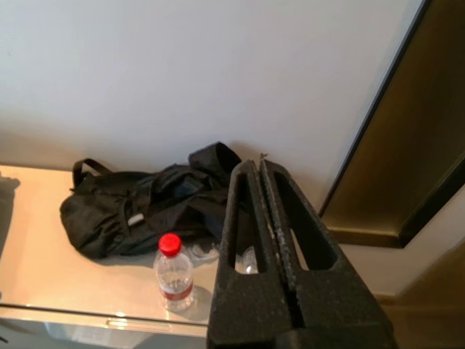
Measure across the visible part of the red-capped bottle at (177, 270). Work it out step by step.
Physical span: about 6.2 cm
Edge pixels: (157, 277), (192, 266)
Span in the image = sqrt((192 - 157)^2 + (277 - 266)^2) = 37 px
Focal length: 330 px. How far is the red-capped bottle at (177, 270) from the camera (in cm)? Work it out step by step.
Distance = focal length * physical span / span in the image = 330 * 6.2 / 37 = 55.3 cm
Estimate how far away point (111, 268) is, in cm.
70.1
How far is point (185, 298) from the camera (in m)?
0.608
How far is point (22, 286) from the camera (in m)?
0.673
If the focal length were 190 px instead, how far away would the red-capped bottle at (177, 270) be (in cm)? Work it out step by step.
Distance = focal length * physical span / span in the image = 190 * 6.2 / 37 = 31.8 cm
